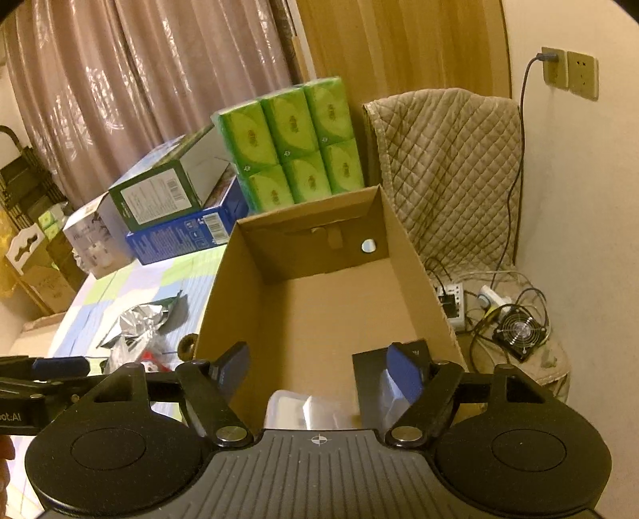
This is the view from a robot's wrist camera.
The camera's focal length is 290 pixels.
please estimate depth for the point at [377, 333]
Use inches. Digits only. 14.7
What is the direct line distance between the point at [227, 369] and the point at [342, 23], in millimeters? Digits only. 689
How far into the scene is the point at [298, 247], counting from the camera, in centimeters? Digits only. 44.2
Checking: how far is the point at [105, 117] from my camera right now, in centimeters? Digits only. 119.8
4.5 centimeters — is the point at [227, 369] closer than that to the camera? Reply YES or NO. NO
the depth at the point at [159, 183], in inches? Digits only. 20.3
